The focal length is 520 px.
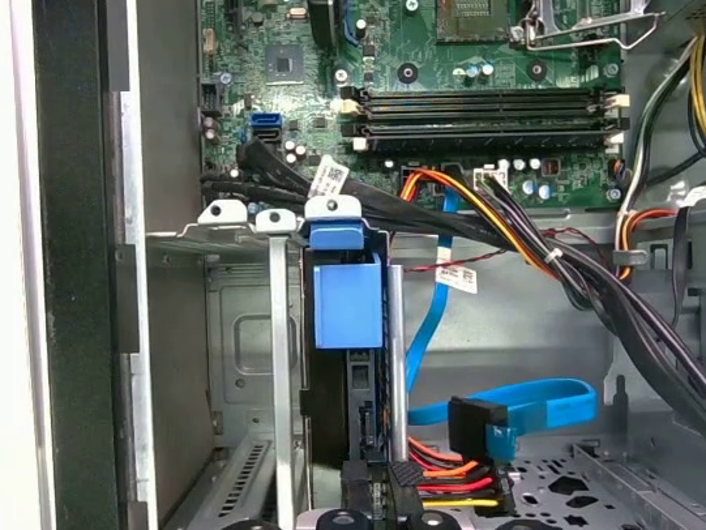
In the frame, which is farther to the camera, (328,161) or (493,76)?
(493,76)

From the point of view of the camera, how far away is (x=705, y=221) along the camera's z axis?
0.236 m

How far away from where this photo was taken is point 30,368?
0.319 metres

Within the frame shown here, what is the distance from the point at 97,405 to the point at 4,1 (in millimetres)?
307

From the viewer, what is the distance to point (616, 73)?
307mm

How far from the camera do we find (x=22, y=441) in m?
0.319

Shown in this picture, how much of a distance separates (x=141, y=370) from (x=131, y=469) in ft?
0.097

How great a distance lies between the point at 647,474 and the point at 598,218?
0.148 metres

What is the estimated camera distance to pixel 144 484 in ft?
0.494

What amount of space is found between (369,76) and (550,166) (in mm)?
117

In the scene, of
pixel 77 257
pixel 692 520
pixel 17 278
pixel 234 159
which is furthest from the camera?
pixel 17 278

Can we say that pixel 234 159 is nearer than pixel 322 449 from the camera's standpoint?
No

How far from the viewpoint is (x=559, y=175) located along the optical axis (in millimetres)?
305

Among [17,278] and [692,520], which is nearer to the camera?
[692,520]

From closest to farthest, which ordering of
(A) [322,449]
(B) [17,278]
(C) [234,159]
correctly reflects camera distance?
(A) [322,449] → (C) [234,159] → (B) [17,278]

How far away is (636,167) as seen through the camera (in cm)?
30.0

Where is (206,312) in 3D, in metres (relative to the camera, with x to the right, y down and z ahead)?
(-0.089, 0.029, 0.311)

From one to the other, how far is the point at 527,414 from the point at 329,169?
129 millimetres

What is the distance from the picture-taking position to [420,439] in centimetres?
31.7

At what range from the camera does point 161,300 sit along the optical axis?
0.734 feet

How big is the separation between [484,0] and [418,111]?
78 mm

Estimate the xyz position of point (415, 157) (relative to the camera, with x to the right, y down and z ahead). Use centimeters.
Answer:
(3.6, -6.2, 30.0)

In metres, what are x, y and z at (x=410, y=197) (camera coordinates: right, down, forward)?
(0.029, -0.034, 0.266)
